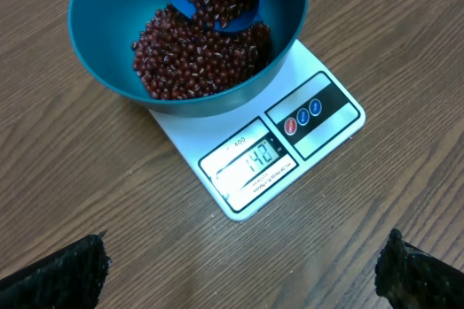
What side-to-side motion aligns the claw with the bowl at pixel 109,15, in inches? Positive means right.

-4.4

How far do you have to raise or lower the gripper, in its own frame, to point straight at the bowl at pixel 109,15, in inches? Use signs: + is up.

2.7

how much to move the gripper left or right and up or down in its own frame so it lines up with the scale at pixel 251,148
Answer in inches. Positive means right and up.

[0.1, -1.4]

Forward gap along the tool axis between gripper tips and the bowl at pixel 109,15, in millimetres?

186

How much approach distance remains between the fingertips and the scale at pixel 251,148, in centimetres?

15.3

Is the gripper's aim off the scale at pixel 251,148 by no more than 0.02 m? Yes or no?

no

